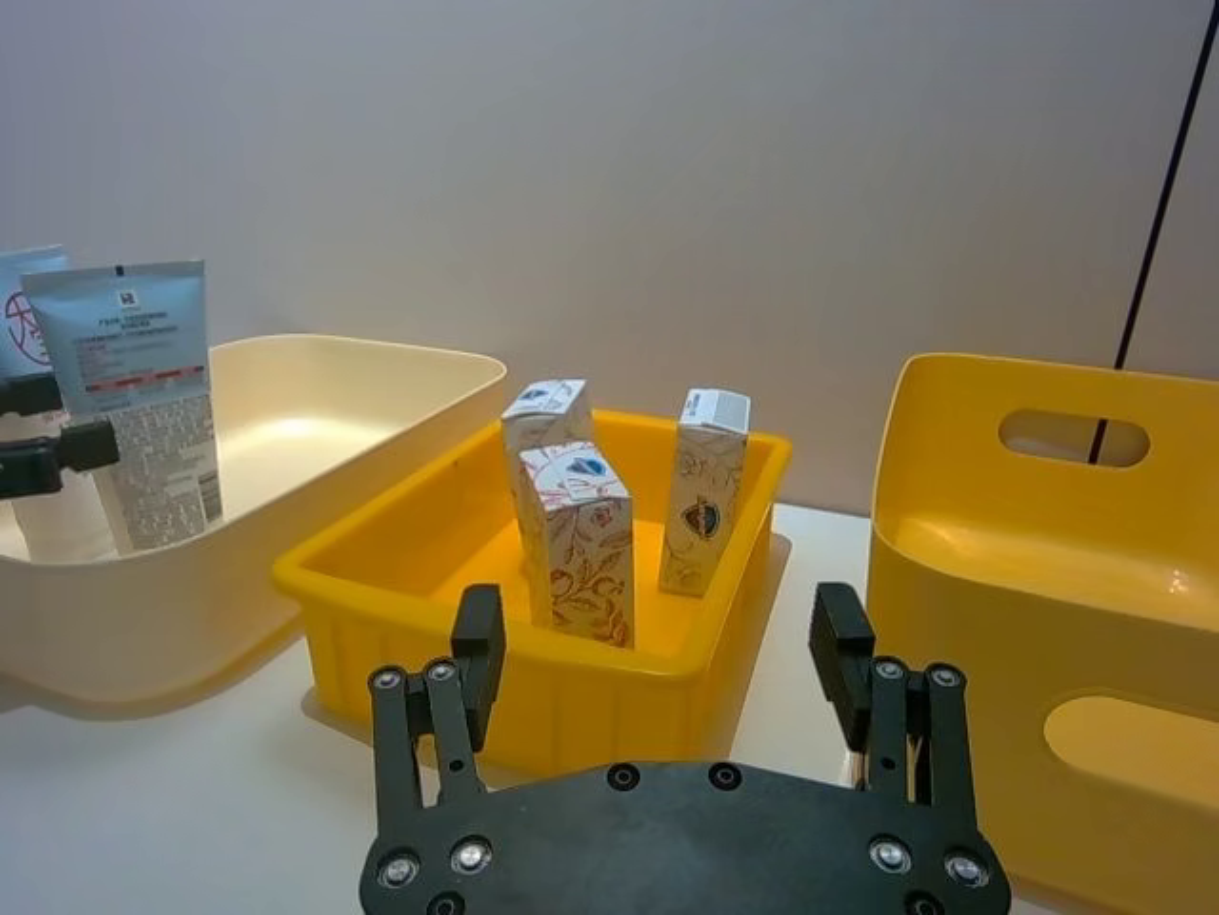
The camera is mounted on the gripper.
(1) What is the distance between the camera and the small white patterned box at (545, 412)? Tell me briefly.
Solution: Its depth is about 381 millimeters.
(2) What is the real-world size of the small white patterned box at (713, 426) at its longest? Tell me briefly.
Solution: Approximately 111 millimeters.
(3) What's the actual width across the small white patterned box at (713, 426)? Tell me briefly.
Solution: roughly 33 millimeters
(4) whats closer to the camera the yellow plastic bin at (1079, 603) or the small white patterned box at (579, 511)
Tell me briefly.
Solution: The yellow plastic bin sits closer.
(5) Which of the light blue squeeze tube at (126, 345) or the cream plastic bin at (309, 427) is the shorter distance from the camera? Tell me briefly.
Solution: The light blue squeeze tube sits closer.
